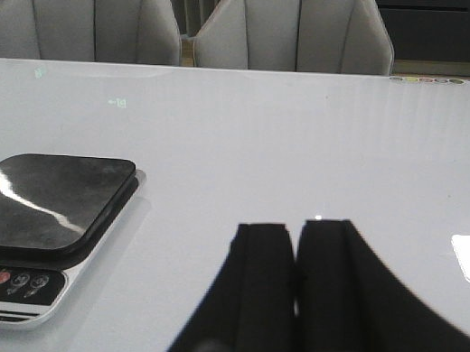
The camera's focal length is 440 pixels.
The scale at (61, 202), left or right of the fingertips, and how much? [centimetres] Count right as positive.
-19.6
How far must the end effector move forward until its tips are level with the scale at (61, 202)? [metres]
0.241
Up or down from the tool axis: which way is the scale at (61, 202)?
down
